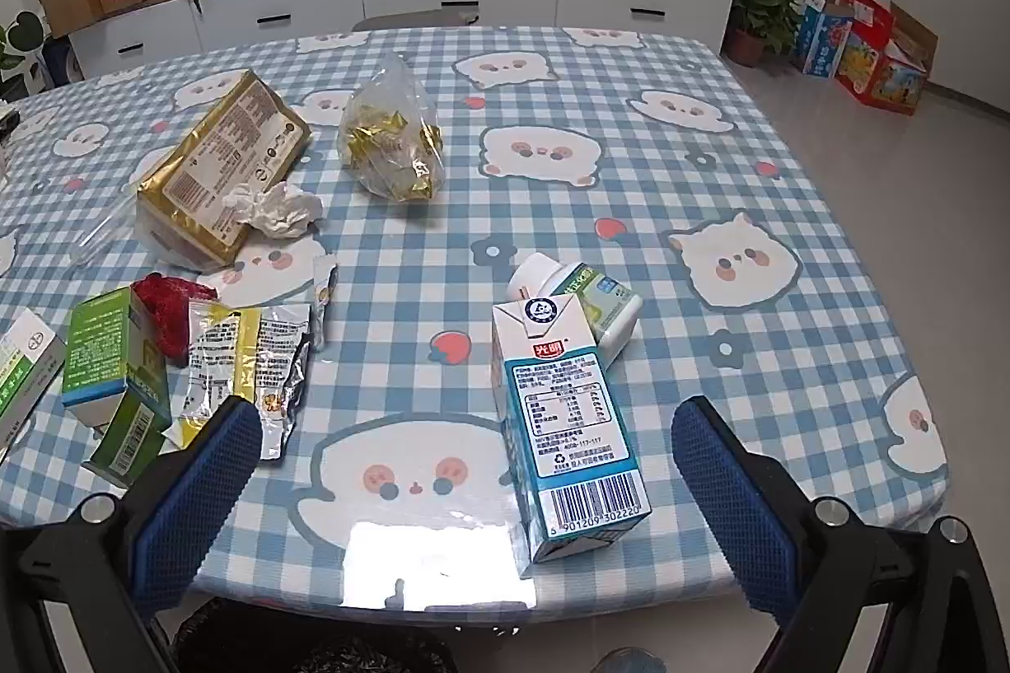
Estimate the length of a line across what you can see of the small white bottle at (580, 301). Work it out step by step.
Real size ≈ 7.0 cm
Edges: (524, 262), (629, 335)
Size in pixels = sqrt((629 - 524)^2 + (335 - 262)^2) = 128 px
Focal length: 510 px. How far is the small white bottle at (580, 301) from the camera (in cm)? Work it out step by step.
Depth = focal length * real size / size in pixels = 510 * 7.0 / 128 = 27.9 cm
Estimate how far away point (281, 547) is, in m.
0.210
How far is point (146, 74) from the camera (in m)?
0.569
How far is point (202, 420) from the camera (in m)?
0.242
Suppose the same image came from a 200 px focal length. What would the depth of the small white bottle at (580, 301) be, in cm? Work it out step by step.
Depth = focal length * real size / size in pixels = 200 * 7.0 / 128 = 10.9 cm
